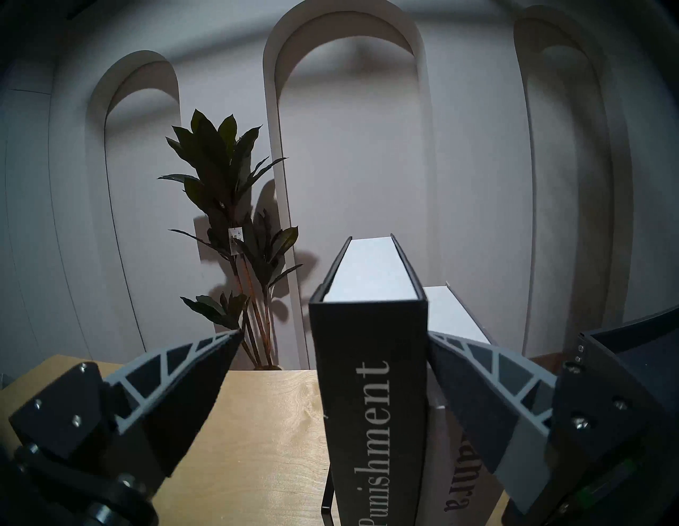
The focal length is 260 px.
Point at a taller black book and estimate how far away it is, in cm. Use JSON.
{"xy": [369, 305], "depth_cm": 8.3}
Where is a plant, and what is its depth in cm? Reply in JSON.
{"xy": [218, 156], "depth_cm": 100.1}
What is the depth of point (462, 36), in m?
1.05
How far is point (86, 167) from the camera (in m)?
1.36
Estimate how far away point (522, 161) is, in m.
1.15
